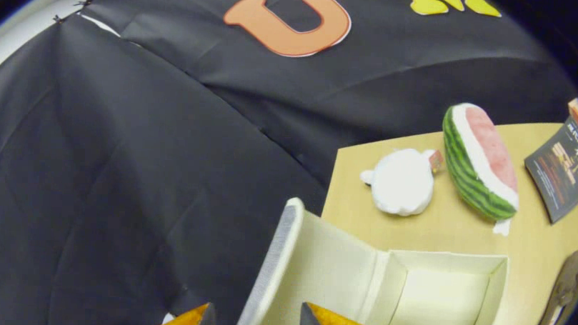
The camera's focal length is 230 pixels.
Q: Depth of the spot at pixel (429, 223) from the viewer? Answer in m.
A: 0.429
Q: Depth of the spot at pixel (420, 168) from the viewer? Answer in m.
A: 0.436
Q: Depth of the spot at pixel (404, 93) from the viewer? Answer in m.
A: 0.613
Q: Depth of the spot at pixel (281, 178) from the viewer? Answer in m.
A: 0.980
Q: Depth of the spot at pixel (198, 223) from the viewer? Answer in m.
A: 0.757
Q: Depth of the spot at pixel (261, 103) from the viewer? Answer in m.
A: 0.826
Q: Estimate how far the spot at pixel (420, 168) lies from the spot at pixel (429, 223) in the physical scene. Answer in m.
A: 0.139
